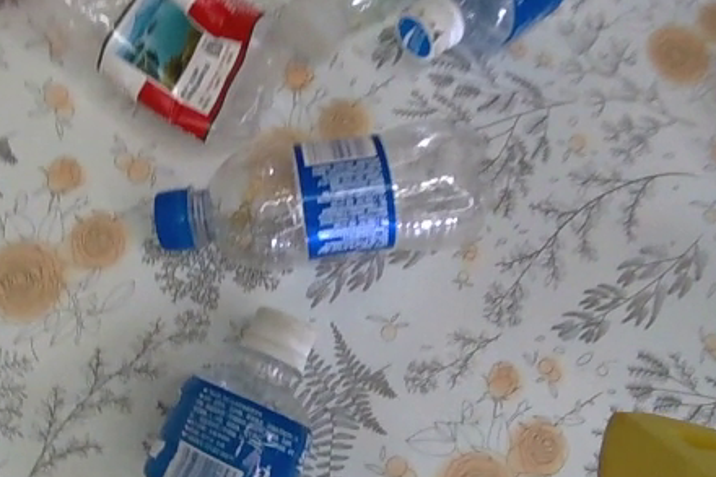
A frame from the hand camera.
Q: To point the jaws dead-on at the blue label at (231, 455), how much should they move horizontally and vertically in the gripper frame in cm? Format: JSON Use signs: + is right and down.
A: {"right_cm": -1.5, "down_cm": 12.0}
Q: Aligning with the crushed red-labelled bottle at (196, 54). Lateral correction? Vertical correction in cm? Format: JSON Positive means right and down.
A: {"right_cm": -3.7, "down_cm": -0.7}
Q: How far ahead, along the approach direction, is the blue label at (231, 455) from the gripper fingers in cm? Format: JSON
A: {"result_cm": 11.4}
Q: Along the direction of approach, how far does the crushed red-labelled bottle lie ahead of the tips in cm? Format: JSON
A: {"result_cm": 25.6}
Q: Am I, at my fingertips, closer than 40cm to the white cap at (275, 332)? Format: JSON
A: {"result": true}
